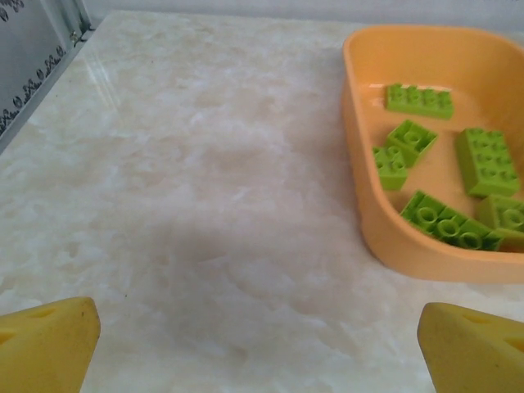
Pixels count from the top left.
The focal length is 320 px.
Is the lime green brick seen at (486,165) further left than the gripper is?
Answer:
No.
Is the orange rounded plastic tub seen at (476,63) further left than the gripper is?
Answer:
No.
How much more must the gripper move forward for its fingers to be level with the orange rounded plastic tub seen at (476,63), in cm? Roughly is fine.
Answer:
27 cm.
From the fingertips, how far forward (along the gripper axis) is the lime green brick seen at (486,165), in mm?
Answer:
179 mm.
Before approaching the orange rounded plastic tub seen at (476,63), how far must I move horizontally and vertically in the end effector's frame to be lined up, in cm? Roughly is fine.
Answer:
21 cm to the right; 5 cm up.
